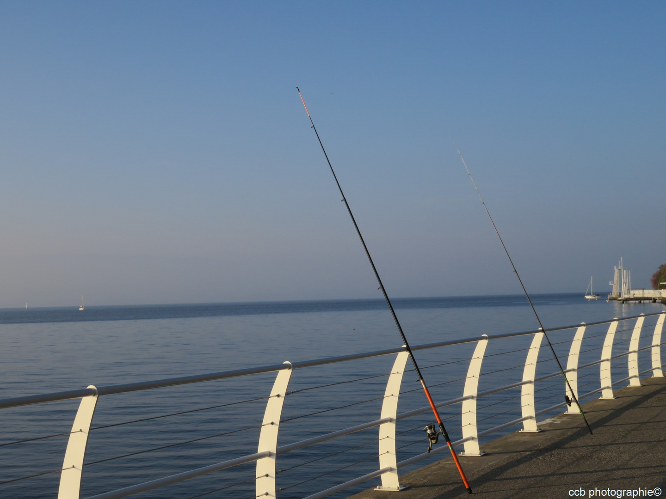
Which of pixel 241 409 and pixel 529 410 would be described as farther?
pixel 241 409

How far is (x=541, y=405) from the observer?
1454 centimetres

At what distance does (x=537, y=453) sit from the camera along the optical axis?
5305 mm

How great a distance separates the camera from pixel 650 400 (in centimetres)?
802

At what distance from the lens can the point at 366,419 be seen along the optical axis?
14.1 metres

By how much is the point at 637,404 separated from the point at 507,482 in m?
4.28

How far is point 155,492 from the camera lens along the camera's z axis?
997 centimetres

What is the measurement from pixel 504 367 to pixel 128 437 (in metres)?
13.7

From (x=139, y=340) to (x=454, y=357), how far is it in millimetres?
29820

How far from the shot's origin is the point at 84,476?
1098 cm

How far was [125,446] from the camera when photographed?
13.0m

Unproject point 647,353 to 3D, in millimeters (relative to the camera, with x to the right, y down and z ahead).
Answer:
(15696, 5201, 30062)

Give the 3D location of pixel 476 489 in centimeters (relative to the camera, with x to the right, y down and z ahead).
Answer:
(102, 170, 426)

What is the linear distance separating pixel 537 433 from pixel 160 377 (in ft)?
67.6

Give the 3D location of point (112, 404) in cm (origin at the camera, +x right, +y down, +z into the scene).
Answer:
(-670, 469, 1828)

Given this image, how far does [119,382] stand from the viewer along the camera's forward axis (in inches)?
947

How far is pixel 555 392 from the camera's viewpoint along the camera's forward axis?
643 inches

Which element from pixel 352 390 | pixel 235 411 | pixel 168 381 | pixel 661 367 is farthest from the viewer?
pixel 352 390

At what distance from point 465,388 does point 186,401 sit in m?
14.1

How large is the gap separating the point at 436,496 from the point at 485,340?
1.70 metres

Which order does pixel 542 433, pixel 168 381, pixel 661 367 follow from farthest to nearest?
pixel 661 367, pixel 542 433, pixel 168 381

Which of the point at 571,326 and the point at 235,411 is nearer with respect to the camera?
the point at 571,326

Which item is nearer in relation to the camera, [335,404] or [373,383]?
[335,404]
